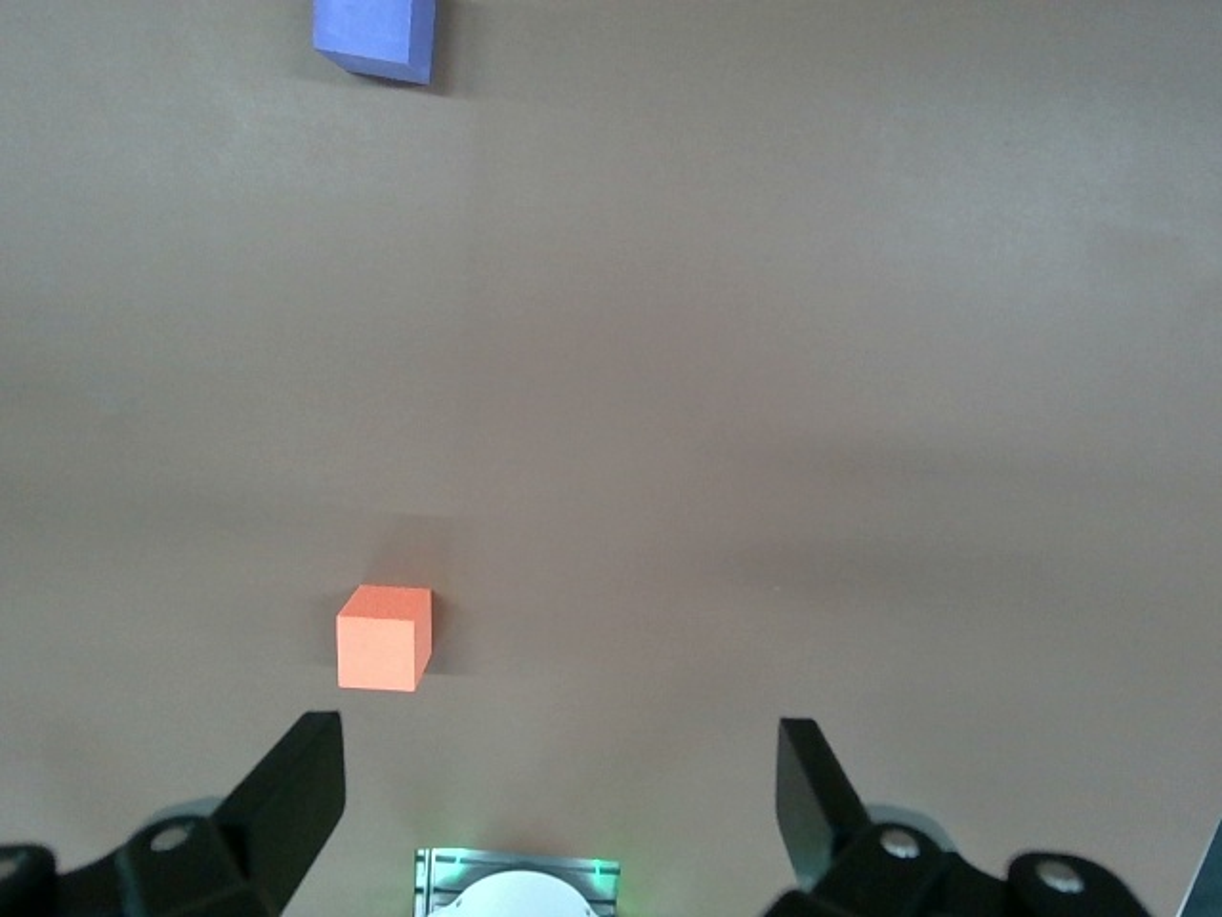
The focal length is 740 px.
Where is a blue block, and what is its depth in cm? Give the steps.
Pixel: (371, 37)
Edges: (314, 42), (432, 42)
Size in the image = 432 - 314 = 118 px
Actual size ~ 7.7 cm
Depth = focal length * actual size / size in the image = 740 * 7.7 / 118 = 48.3 cm
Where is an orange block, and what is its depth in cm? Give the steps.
Pixel: (384, 625)
Edges: (383, 587), (383, 688)
Size in the image = 688 - 587 = 101 px
Actual size ~ 8.1 cm
Depth = focal length * actual size / size in the image = 740 * 8.1 / 101 = 59.3 cm
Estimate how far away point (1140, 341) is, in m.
0.579
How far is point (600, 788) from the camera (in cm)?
68.4
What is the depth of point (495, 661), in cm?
64.5
